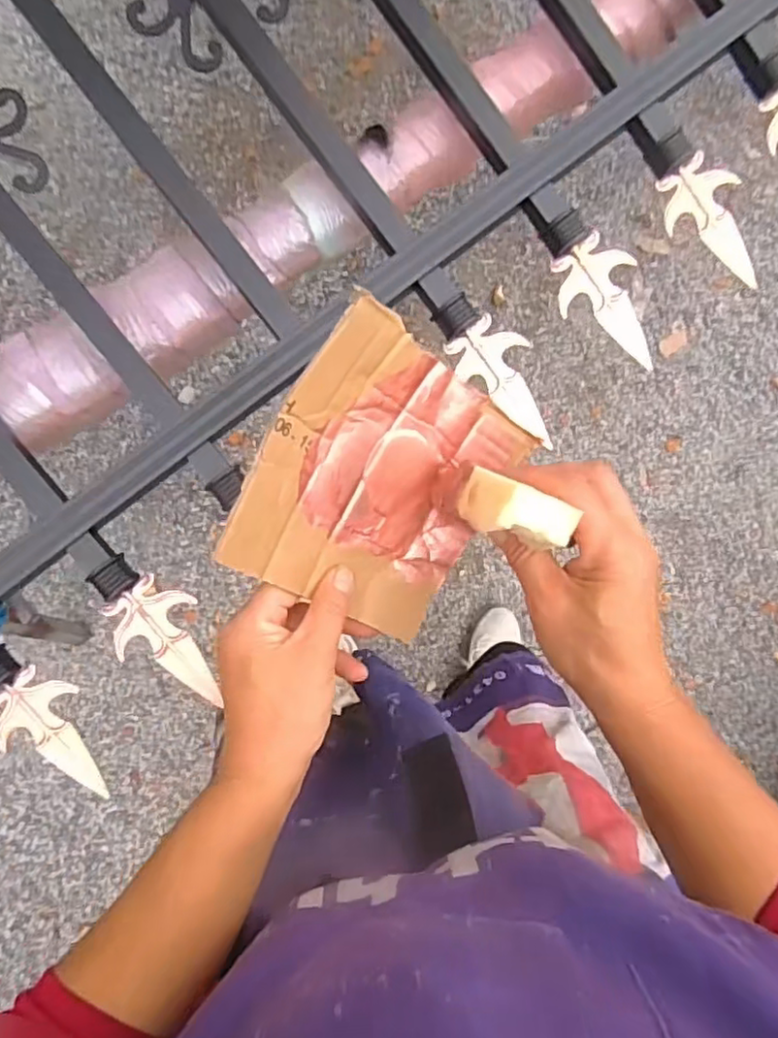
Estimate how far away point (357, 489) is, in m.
0.364
